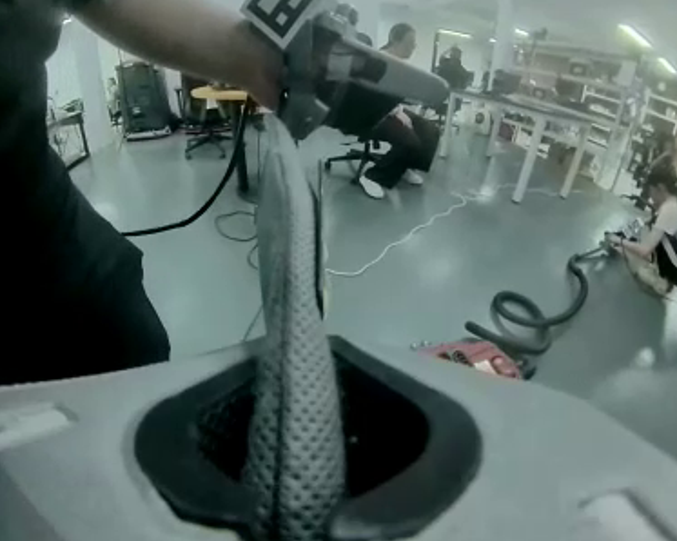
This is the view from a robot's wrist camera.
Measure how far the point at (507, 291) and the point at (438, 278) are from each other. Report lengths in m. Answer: 0.31 meters
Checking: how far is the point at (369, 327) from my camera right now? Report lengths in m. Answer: 1.00 meters
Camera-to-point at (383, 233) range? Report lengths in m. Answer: 1.44 meters
